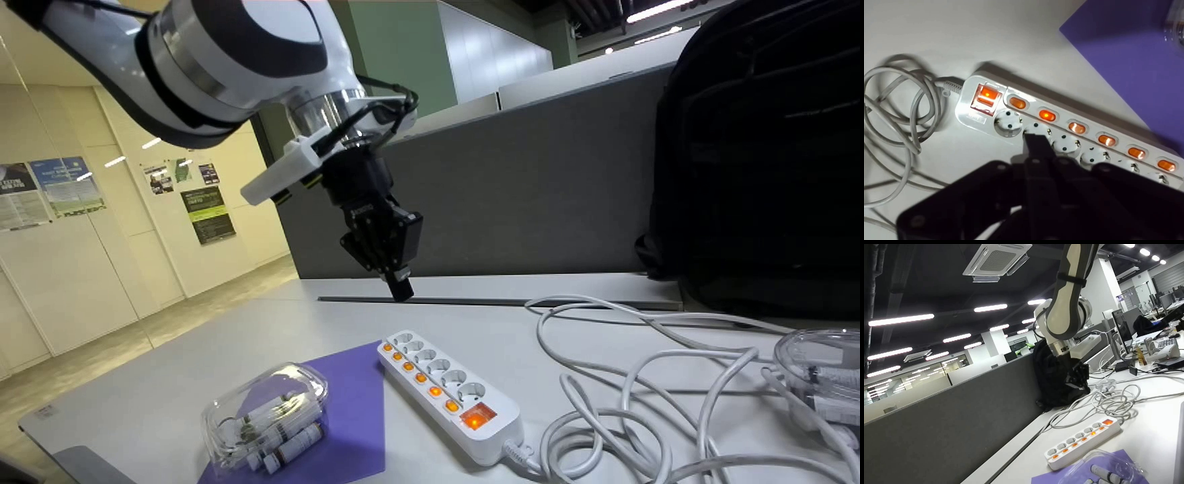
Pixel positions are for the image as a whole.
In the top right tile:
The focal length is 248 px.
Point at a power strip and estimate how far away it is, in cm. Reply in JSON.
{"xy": [1062, 123], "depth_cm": 32.8}
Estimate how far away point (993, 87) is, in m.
0.320
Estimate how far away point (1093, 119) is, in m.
0.330
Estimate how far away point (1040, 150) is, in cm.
14.4
